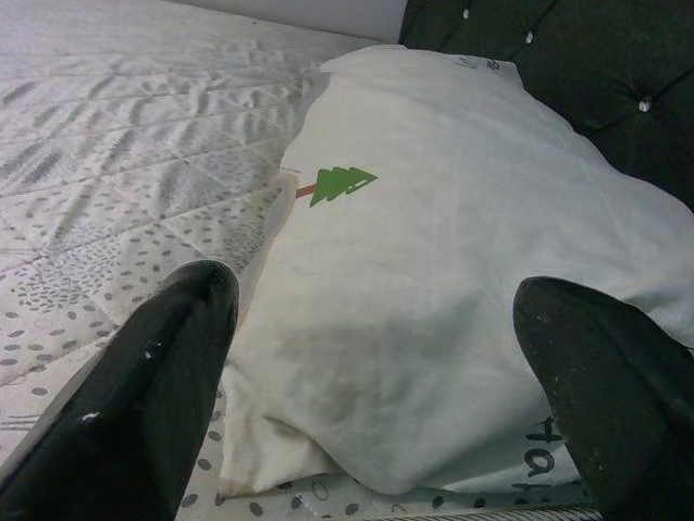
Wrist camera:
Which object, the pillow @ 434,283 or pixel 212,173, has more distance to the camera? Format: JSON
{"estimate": "pixel 212,173"}

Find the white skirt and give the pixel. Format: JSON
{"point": null}

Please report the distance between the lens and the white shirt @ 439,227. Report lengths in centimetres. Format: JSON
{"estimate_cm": null}

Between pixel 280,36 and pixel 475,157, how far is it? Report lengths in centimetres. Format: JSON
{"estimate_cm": 102.9}

